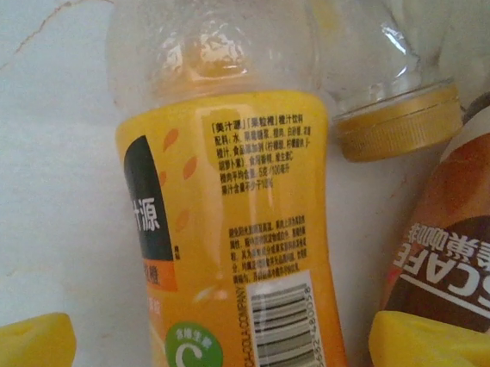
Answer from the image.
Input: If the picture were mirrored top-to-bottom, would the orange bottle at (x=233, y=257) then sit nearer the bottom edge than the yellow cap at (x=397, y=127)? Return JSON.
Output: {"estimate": "no"}
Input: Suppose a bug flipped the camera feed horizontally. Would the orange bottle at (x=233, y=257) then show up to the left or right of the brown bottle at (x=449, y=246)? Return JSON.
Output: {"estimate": "right"}
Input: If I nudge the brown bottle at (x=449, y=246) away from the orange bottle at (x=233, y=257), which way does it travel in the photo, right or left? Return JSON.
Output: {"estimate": "right"}
